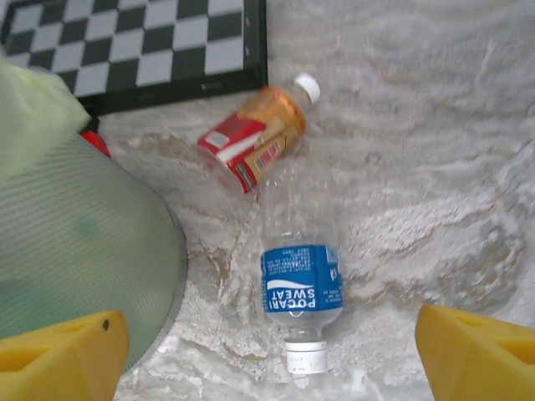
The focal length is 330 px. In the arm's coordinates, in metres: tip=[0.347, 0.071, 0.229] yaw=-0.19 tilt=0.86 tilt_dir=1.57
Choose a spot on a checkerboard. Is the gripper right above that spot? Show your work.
Checkerboard: pixel (134, 42)
Going straight down, the gripper lands at: (318, 331)
Gap right in the image ≈ -0.187 m
Gap up in the image ≈ 0.312 m
Image right, in the arm's axes = (cos(yaw), sin(yaw)) = (cos(-0.19), sin(-0.19)) = (0.982, -0.189)
Image up, in the arm's axes = (-sin(yaw), cos(yaw)) = (0.189, 0.982)
Move = gap right × image right + gap up × image up = -0.187 × (0.982, -0.189) + 0.312 × (0.189, 0.982) = (-0.125, 0.342) m
New position = tip + move = (0.347, 0.071) + (-0.125, 0.342) = (0.222, 0.413) m
Distance to move = √((-0.125)² + 0.342²) = 0.364 m
Lined up (within 0.02 m)? 0.364 ≥ 0.02, so no
